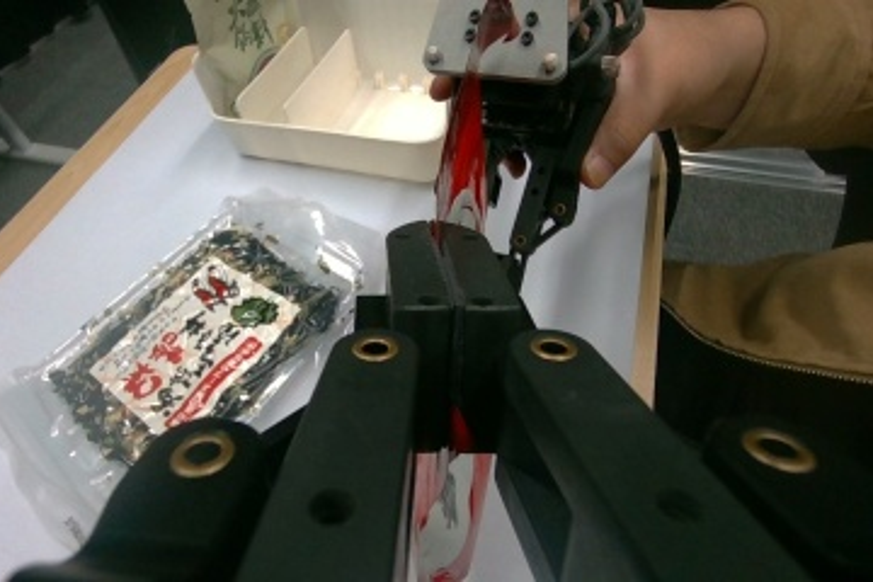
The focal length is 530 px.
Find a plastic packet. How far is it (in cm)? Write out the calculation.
Location: (217, 333)
Edges: (21, 486), (352, 224)
Apparent size = √((352 − 21)² + (486 − 224)²) = 422 px
Physical size ≈ 28.0 cm
Depth = focal length × physical size / apparent size = 530 × 28.0 / 422 = 35.2 cm
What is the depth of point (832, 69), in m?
0.275
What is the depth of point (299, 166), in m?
0.481
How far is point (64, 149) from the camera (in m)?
1.684
